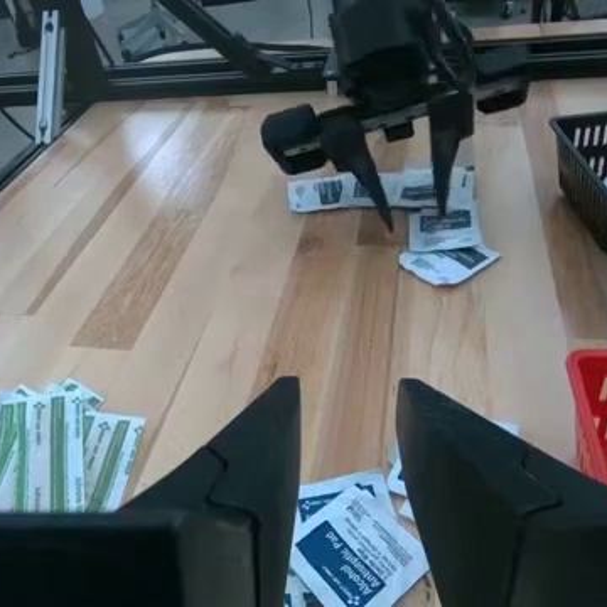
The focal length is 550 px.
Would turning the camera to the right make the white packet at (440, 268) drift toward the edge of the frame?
no
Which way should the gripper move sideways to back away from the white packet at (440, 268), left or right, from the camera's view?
left
